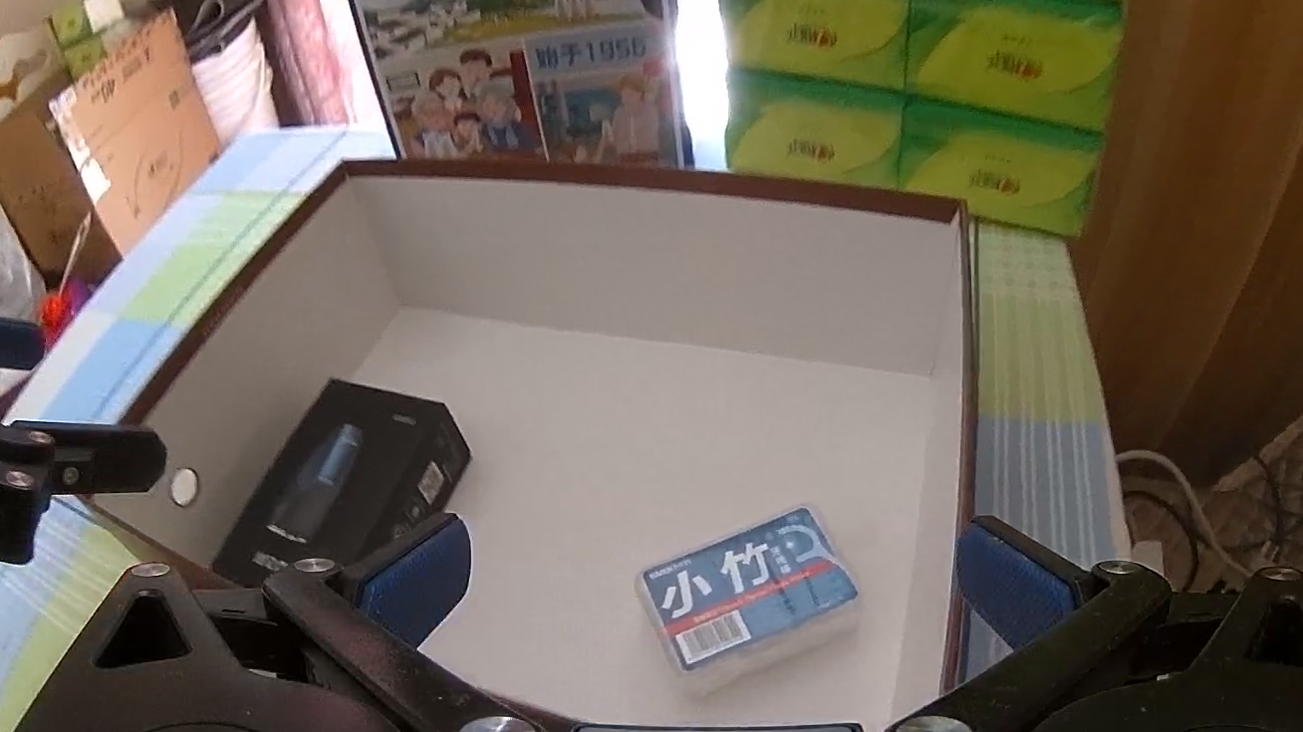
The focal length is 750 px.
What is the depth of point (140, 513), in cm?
26.1
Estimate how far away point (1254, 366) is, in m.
0.674
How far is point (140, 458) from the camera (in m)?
0.163
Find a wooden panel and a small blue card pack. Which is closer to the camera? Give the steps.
Wooden panel: pixel (1245, 3), depth ≈ 42.2 cm
Small blue card pack: pixel (752, 601), depth ≈ 28.1 cm
Compare the depths: 28.1 < 42.2
Closer to the camera: small blue card pack
